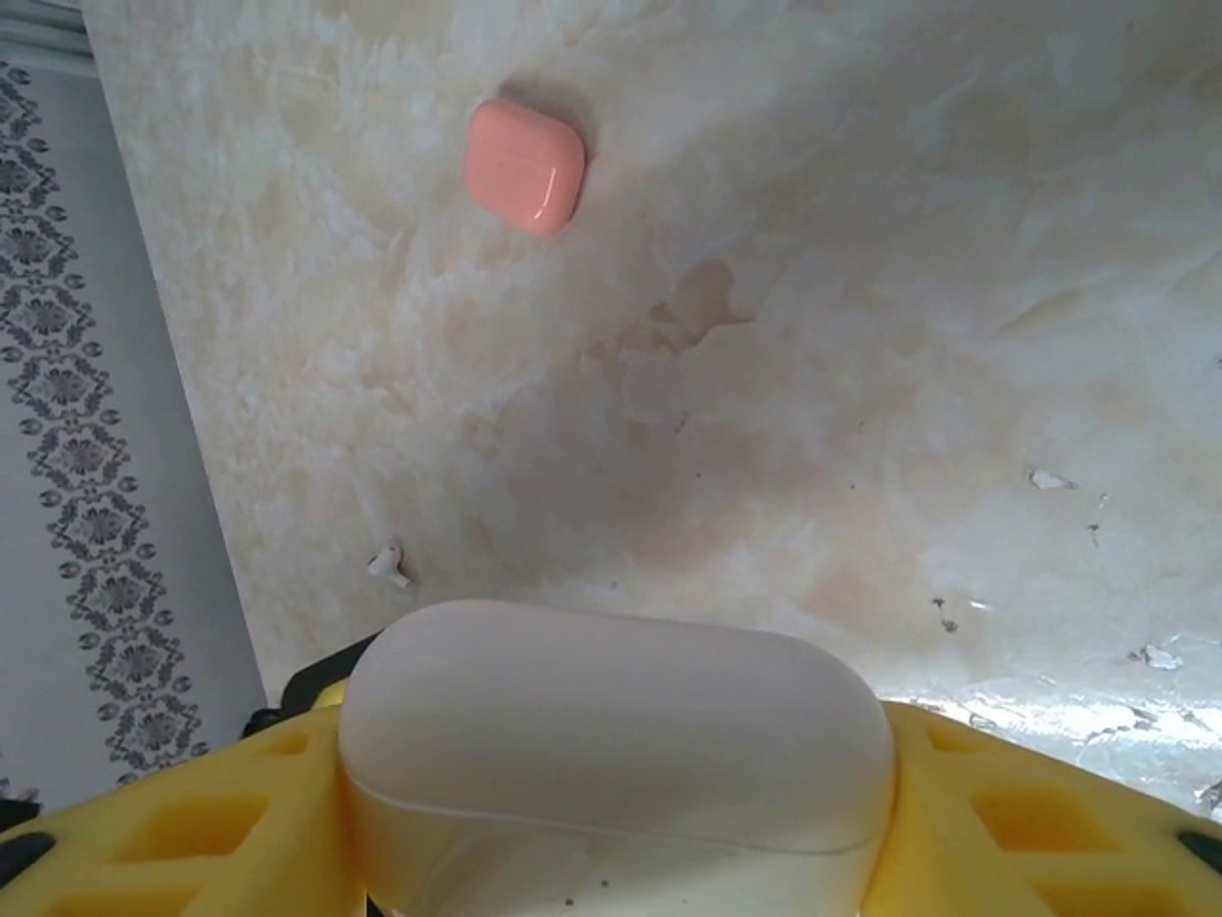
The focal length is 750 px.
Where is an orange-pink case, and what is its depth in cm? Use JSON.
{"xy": [526, 167], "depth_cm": 29.2}
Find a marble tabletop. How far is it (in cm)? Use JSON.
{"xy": [860, 344], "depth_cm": 23.8}
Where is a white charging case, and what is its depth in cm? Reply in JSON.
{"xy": [615, 734], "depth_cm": 7.1}
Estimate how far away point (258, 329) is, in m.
0.51
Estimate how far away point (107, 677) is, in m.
0.61
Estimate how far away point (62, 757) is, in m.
0.58
